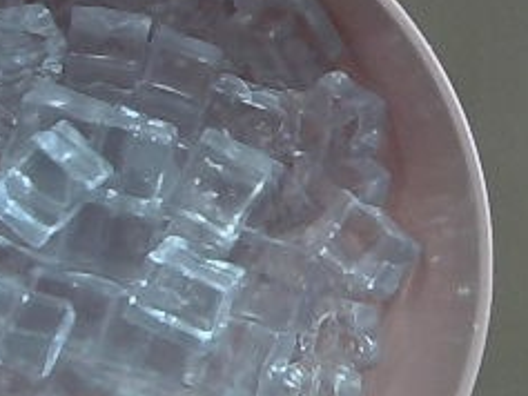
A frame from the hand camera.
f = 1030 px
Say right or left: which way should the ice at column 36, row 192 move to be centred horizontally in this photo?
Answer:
right
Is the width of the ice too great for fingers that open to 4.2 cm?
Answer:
no
